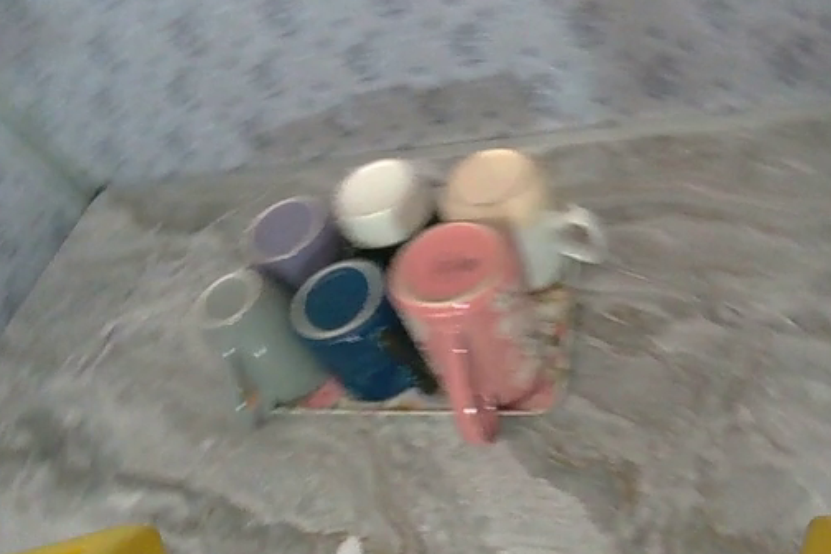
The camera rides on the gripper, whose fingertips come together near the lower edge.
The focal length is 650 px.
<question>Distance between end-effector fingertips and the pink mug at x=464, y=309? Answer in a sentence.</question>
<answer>The gap between the jaw tips and the pink mug at x=464, y=309 is about 12.1 inches.</answer>
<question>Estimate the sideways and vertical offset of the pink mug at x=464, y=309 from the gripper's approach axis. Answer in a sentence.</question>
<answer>The alignment correction needed for the pink mug at x=464, y=309 in the gripper's own frame is 0.4 inches left and 3.8 inches down.</answer>
